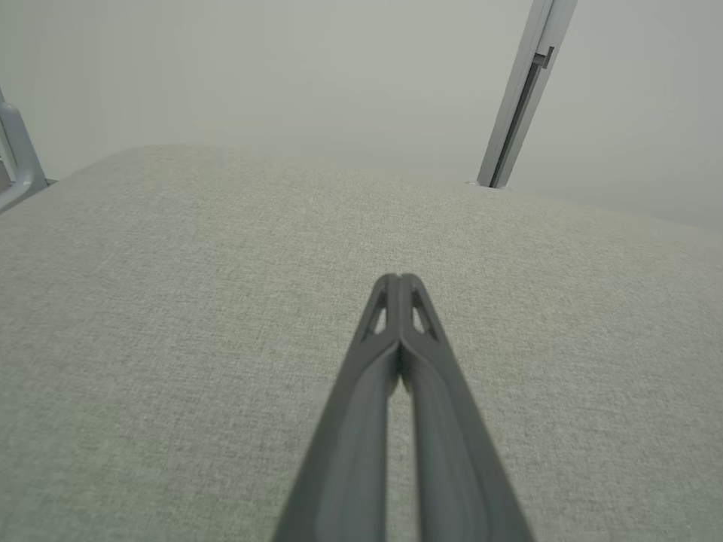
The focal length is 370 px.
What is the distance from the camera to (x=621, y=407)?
0.202m

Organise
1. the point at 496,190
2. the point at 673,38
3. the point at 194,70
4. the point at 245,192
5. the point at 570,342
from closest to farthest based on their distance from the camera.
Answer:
the point at 570,342, the point at 245,192, the point at 496,190, the point at 673,38, the point at 194,70

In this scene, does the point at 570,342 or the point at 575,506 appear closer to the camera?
the point at 575,506

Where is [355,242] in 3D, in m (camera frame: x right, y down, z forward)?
(-0.005, -0.023, 0.302)

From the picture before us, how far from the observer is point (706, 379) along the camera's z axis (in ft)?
0.713

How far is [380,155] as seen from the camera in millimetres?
763

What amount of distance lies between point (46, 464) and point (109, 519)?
39 mm

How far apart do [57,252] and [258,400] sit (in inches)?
7.67

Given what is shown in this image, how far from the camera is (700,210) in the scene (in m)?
0.694

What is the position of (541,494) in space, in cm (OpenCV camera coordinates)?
(8.5, 10.7, 16.7)

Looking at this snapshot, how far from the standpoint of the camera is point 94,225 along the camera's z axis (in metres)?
0.302

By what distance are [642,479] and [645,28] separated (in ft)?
2.316

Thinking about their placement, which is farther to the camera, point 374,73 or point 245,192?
point 374,73

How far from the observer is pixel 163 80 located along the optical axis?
75.5cm

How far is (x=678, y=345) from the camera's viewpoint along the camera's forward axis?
0.779 ft

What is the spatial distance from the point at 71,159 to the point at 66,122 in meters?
0.092

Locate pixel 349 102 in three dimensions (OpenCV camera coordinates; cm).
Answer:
(-2.3, -32.7, 70.8)

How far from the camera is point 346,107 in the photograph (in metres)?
0.716

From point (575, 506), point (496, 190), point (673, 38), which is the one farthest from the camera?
point (673, 38)

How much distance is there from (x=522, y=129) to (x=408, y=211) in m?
0.472

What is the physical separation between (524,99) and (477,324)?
590 mm

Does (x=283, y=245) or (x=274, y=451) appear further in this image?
(x=283, y=245)

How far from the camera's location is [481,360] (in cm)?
22.0
